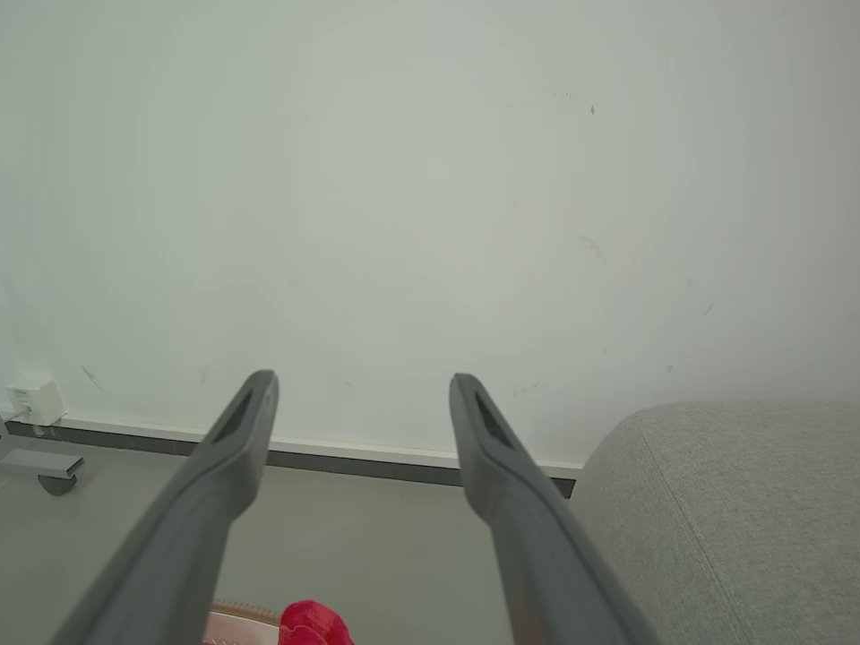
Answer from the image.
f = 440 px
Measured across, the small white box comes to ten centimetres.
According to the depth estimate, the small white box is eighty-six centimetres from the camera.
